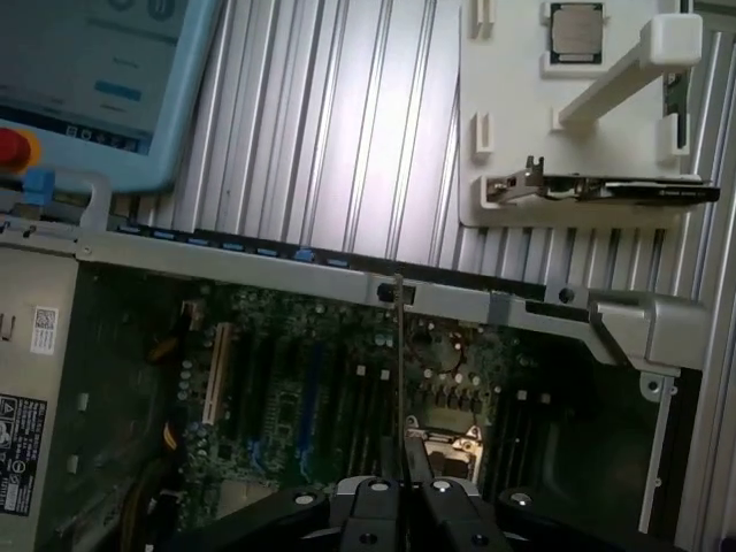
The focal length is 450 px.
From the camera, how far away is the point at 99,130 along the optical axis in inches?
14.95

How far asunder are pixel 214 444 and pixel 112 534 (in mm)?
95

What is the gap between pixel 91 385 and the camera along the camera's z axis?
275 millimetres

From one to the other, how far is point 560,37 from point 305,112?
233 millimetres

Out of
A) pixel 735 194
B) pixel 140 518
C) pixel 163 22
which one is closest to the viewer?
pixel 140 518

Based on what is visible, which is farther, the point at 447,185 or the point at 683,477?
the point at 447,185

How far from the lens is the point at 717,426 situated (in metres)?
0.41

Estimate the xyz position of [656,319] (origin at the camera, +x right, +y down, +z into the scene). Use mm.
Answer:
(155, 20, 240)

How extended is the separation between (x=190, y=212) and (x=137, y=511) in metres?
0.24

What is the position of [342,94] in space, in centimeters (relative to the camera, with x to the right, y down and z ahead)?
(-2.3, -17.0, 41.1)

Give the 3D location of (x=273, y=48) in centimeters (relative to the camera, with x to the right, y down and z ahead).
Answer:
(-8.6, -21.3, 41.2)

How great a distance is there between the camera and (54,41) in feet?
1.26

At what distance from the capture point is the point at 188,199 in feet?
1.34

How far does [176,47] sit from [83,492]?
0.34 m

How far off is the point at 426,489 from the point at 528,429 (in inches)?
12.51

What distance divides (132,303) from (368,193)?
0.700ft

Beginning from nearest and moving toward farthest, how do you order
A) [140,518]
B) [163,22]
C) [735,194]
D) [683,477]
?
[683,477], [140,518], [163,22], [735,194]

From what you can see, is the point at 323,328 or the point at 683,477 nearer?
the point at 683,477

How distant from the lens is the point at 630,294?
265 millimetres

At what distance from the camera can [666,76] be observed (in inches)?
15.71

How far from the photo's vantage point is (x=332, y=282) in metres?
0.24

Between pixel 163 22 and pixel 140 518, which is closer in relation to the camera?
pixel 140 518

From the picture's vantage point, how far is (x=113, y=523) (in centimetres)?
33.8
